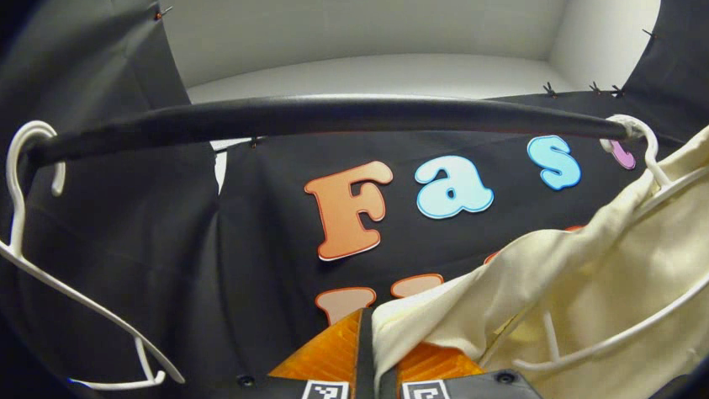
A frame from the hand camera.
**Point (301,57) — depth (mm)? Just the number.**
1627

**between point (349,273) and point (325,140) which is further from camera**
point (325,140)

**i need the depth for point (194,328)
Answer in mm. Just the number.**
520

**From the camera's point of view, is point (295,28) more than 2000 millimeters away?**
Nope.

**Relative to the camera, is point (249,119) farther off than point (183,328)?**
Nope.

